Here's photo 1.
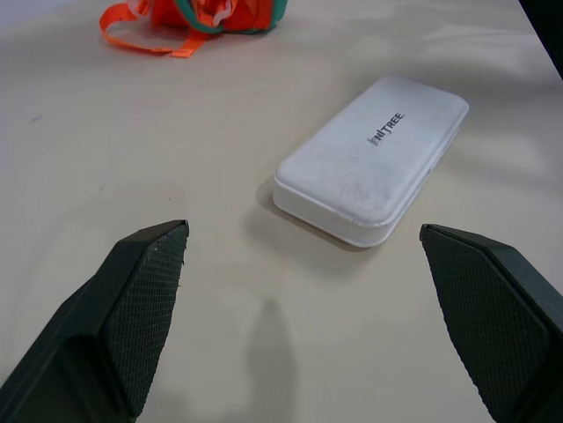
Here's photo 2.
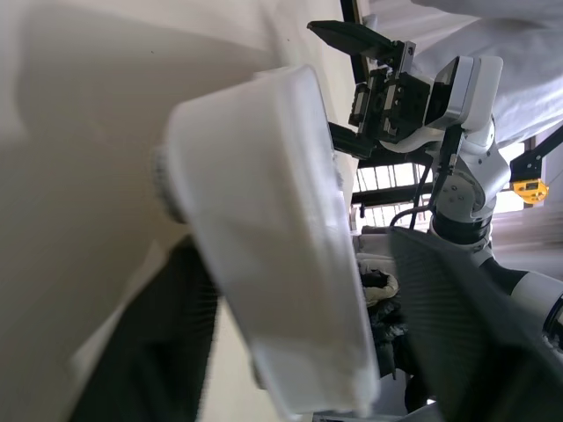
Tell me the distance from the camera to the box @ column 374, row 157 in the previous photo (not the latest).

21.4 centimetres.

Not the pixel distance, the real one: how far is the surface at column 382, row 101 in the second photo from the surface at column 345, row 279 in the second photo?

20.5 centimetres.

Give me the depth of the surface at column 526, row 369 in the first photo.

6.1 centimetres.

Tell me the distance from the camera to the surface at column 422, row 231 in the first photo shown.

10.6 centimetres.

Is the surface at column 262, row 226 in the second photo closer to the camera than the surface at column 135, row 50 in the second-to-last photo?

Yes.

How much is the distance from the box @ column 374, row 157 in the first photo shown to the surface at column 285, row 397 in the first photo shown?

14.3 centimetres.

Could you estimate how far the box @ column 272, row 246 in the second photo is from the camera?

6.9 centimetres.

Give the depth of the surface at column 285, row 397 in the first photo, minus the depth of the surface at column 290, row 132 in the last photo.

8.2 centimetres.

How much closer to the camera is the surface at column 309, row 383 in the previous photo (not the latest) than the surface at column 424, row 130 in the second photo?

9.0 centimetres.

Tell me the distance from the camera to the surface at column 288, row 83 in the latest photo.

6.9 centimetres.

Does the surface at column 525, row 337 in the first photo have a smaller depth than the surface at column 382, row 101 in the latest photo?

Yes.

